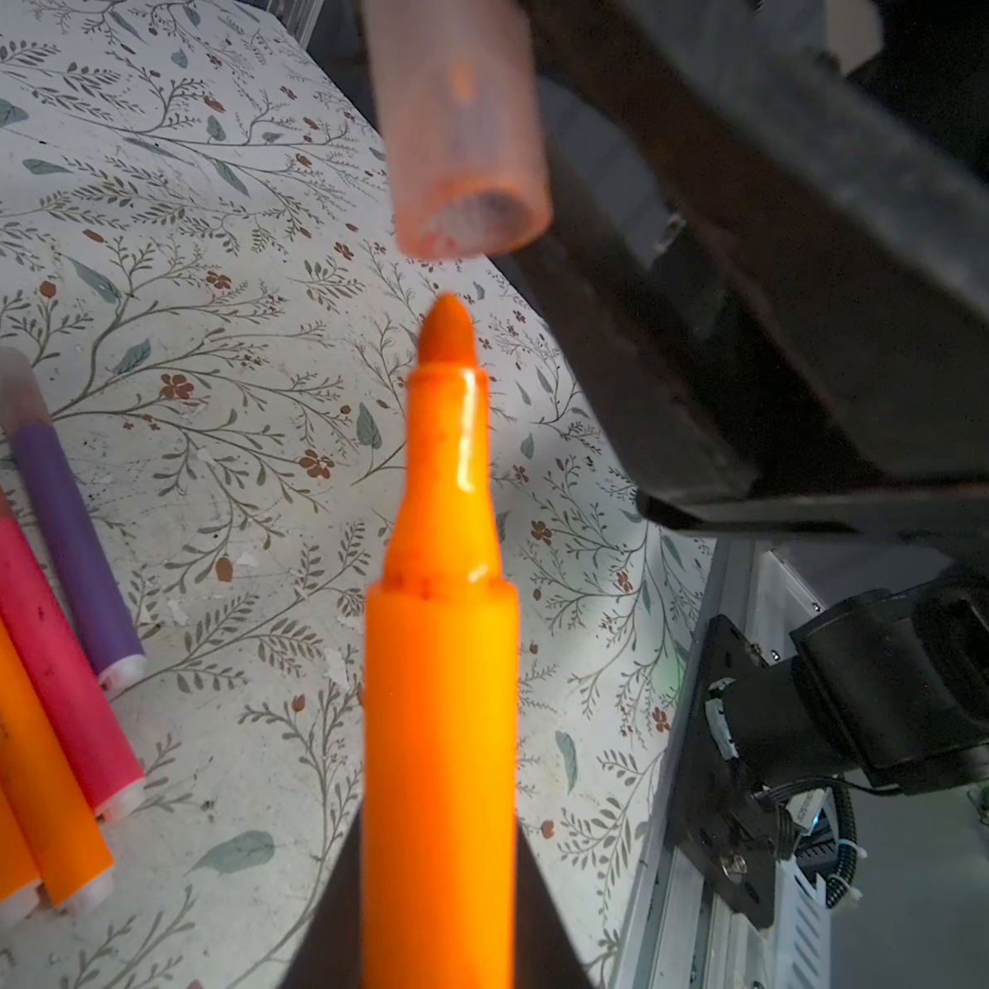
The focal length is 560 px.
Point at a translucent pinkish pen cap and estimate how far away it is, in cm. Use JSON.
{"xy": [456, 128], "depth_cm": 5.0}
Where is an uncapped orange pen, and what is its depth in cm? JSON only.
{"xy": [438, 684], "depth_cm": 5.0}
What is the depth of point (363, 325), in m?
0.387
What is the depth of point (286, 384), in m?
0.313
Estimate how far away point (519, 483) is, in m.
0.393
